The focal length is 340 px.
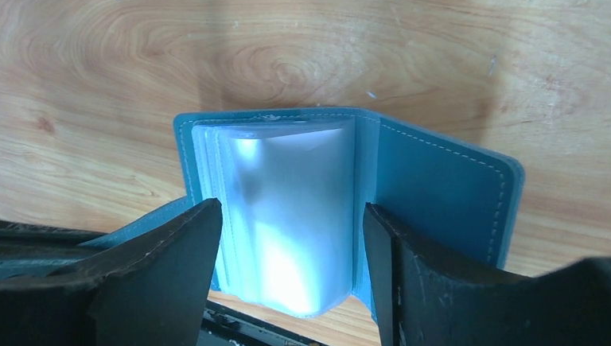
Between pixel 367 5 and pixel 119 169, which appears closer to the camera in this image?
pixel 367 5

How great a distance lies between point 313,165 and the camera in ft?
0.434

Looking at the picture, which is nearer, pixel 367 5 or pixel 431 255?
pixel 431 255

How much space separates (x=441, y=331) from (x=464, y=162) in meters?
0.051

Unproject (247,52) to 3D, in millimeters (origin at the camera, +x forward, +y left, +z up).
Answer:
(158, 27, 56)

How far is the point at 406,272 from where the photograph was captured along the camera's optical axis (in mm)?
85

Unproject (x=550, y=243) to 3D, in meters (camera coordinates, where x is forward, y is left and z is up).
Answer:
(0.139, -0.100, -0.029)

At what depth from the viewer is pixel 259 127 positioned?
0.444ft

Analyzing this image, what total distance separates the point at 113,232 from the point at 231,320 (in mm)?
138

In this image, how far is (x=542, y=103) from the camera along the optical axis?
12.1cm

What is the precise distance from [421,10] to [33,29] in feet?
0.760

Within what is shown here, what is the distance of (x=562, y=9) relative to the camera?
0.109 metres

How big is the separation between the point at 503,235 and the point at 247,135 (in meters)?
0.092

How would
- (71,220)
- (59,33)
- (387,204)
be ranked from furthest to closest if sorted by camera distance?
(71,220)
(59,33)
(387,204)

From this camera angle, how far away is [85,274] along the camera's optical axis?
0.070 metres

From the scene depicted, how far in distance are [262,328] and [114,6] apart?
223mm

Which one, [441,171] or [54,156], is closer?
[441,171]

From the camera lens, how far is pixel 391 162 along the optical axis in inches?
4.76

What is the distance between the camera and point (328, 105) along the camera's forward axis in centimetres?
15.3

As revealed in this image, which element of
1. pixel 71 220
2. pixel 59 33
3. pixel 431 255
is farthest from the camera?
pixel 71 220

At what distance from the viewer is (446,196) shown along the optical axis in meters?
0.104

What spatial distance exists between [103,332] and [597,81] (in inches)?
6.15

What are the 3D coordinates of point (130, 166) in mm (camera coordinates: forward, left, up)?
(224, 116, 4)
